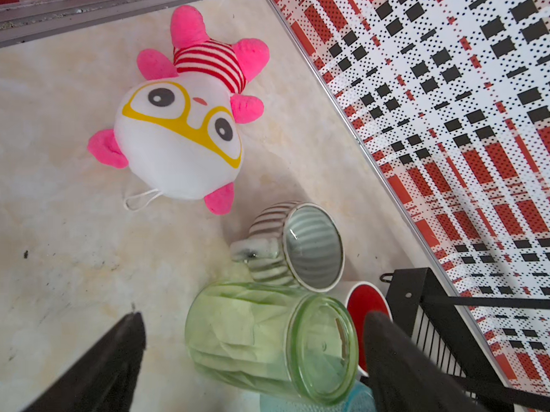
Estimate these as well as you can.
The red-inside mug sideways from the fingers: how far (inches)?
right 5.0
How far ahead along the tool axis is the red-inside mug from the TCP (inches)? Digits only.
6.4
